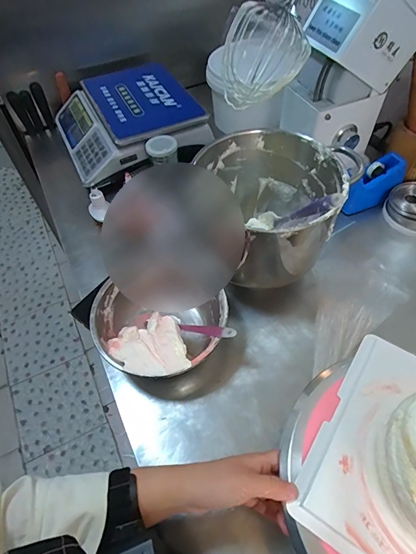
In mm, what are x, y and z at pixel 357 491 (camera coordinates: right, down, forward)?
(147, 210, 341)

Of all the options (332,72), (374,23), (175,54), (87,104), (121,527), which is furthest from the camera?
(175,54)

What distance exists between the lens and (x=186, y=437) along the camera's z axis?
51.2 cm

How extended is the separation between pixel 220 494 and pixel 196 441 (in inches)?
6.80

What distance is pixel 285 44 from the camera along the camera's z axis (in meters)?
0.543

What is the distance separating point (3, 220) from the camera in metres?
1.818

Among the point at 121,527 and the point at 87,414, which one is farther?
the point at 87,414

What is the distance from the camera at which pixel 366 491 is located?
34.0 centimetres

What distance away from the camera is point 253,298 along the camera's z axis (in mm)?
703

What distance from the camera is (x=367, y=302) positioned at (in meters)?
0.578

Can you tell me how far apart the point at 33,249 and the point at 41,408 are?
2.586ft

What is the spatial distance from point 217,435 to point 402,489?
0.876 feet

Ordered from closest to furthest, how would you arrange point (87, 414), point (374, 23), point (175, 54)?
point (374, 23), point (175, 54), point (87, 414)

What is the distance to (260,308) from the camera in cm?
69.9

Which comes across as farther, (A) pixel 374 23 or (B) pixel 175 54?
(B) pixel 175 54

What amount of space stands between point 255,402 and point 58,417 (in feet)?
3.317

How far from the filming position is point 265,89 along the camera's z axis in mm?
584

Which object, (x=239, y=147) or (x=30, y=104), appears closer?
(x=239, y=147)

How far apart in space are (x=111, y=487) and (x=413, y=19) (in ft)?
2.639

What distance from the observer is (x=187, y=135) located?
81.8 cm

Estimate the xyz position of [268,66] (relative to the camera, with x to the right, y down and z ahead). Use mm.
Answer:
(97, -338, 559)

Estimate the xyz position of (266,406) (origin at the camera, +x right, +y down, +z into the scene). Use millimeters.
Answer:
(89, 198, 532)

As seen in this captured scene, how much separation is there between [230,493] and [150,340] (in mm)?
238
